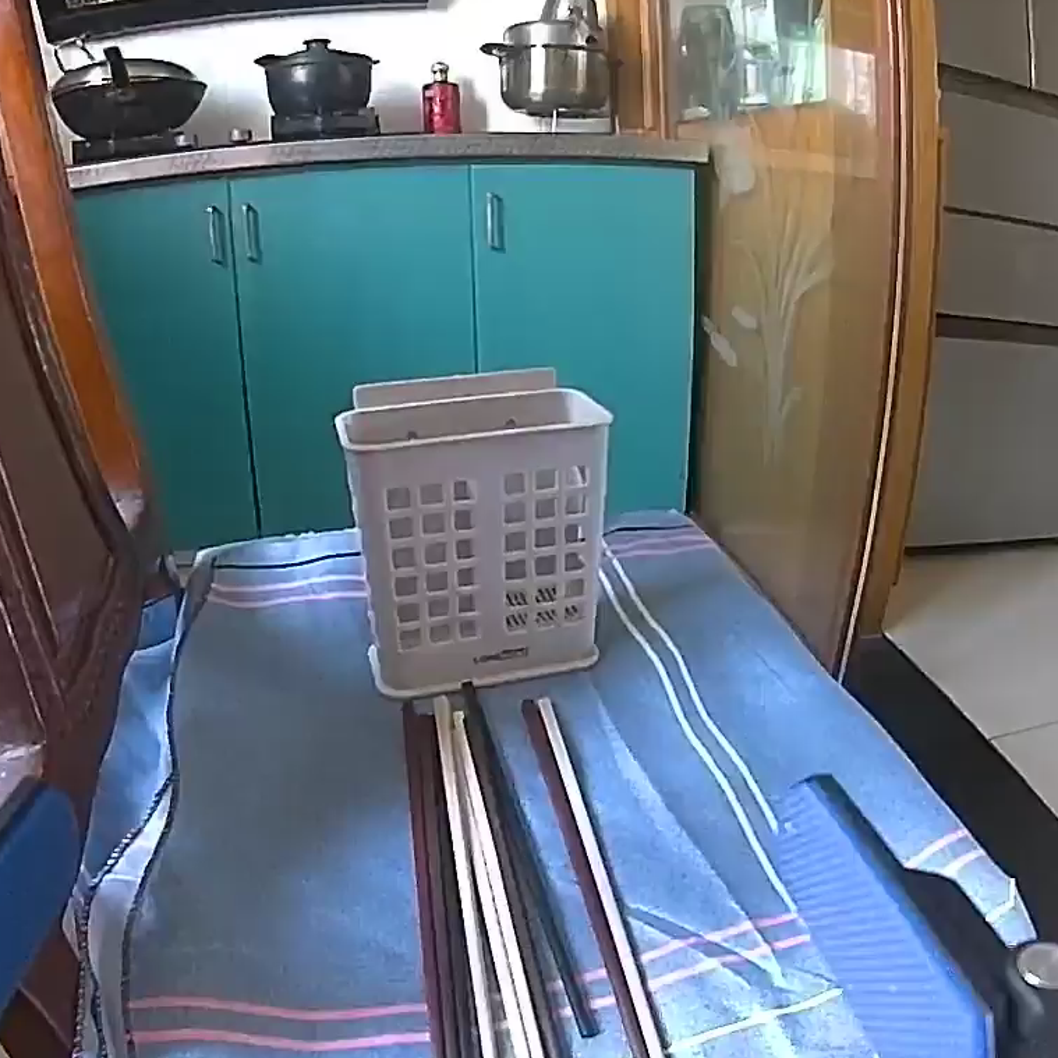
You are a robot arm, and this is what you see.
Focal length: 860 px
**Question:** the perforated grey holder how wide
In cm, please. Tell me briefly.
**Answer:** I'd put it at 13.6 cm.

